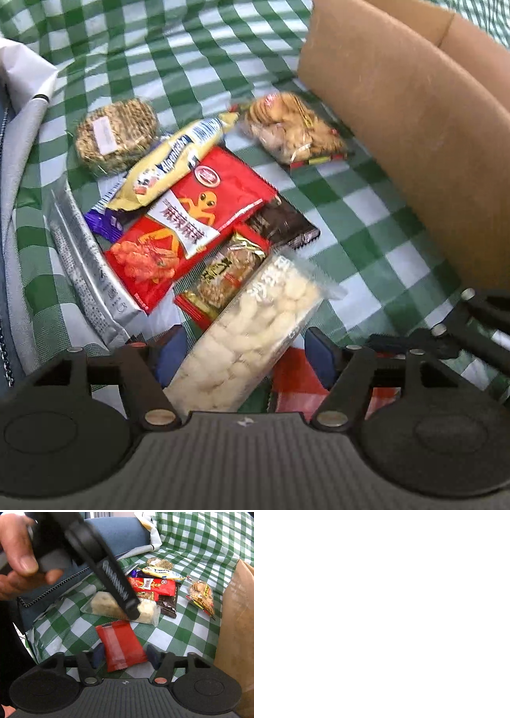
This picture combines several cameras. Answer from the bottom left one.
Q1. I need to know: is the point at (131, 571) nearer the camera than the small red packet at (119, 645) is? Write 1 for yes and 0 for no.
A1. 0

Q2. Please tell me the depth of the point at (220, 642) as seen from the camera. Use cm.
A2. The point at (220, 642) sits about 15.7 cm away.

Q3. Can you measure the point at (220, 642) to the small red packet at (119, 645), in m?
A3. Approximately 0.176 m.

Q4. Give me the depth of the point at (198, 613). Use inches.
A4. Looks like 8.7 in.

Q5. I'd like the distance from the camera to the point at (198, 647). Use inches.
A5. Depth: 6.6 in.

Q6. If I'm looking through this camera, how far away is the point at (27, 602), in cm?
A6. The camera is 16.9 cm from the point at (27, 602).

